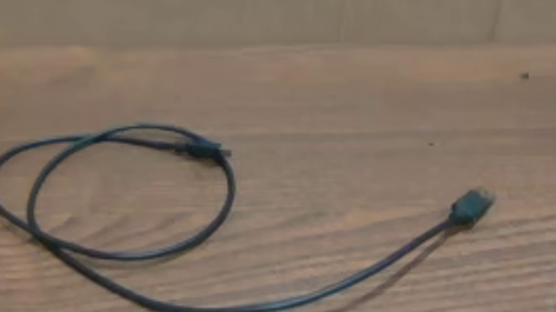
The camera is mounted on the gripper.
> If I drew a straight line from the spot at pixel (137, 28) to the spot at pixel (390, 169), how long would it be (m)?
0.274
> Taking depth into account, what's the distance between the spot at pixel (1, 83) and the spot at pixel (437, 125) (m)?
0.339
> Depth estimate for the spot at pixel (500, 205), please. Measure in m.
0.432
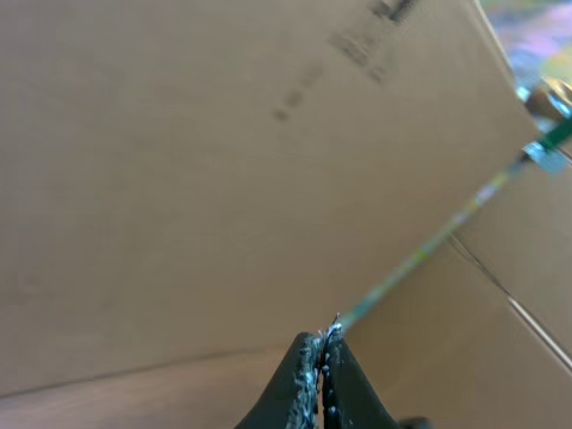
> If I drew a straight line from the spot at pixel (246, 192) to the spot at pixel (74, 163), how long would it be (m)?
0.199
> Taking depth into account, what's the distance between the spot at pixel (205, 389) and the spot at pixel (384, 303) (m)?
0.528
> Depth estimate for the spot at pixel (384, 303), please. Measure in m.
1.050
